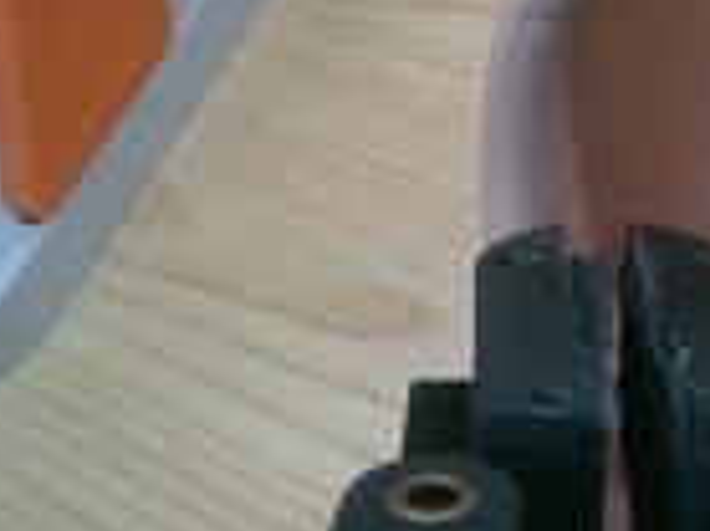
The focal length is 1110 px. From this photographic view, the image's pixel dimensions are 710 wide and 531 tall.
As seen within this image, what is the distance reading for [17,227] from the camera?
0.580ft

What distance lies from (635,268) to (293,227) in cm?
8.4

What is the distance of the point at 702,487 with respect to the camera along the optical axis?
7.4 centimetres

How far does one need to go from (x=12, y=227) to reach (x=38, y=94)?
23 mm

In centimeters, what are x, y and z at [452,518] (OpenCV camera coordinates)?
(0.6, 1.6, 6.9)

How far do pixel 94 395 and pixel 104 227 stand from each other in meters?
0.03

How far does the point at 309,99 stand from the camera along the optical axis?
187 mm

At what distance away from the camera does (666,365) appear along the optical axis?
0.08 meters

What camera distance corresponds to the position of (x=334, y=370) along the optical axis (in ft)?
0.53

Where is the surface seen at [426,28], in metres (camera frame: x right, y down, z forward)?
(0.013, -0.040, 0.186)

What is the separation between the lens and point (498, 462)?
0.08 metres

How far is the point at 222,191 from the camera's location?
0.601 feet

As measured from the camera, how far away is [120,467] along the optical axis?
16.5cm

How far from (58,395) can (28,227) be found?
26 millimetres

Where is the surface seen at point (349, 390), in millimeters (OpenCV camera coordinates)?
(0, 18, 159)

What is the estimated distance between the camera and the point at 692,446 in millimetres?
74
